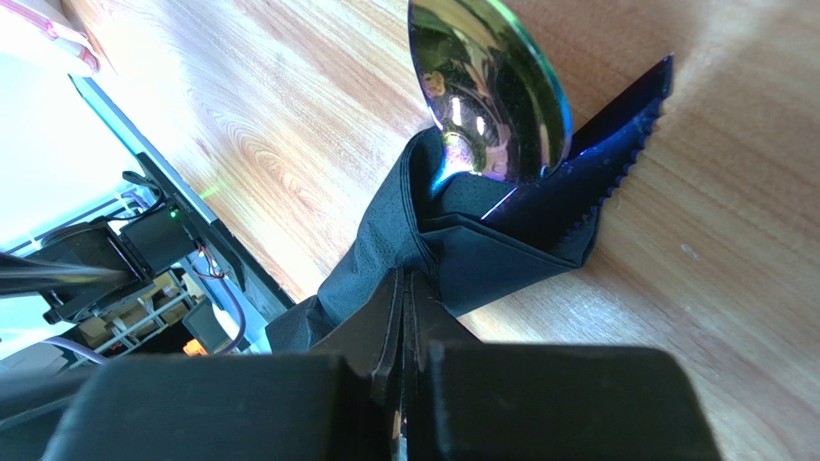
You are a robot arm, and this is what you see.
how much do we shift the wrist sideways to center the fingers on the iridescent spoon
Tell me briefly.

That's 1.8 centimetres right.

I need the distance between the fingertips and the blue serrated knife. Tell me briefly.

8.6 centimetres.

